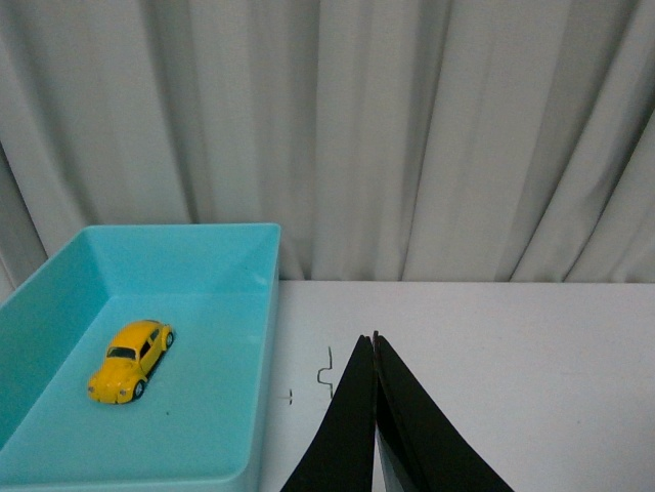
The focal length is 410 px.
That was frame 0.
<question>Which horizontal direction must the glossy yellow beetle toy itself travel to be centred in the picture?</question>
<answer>right</answer>
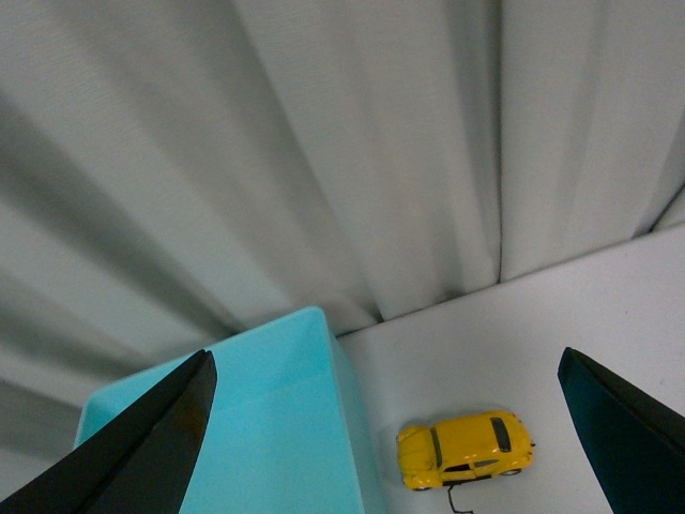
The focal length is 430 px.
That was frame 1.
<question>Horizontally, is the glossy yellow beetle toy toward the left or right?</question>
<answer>right</answer>
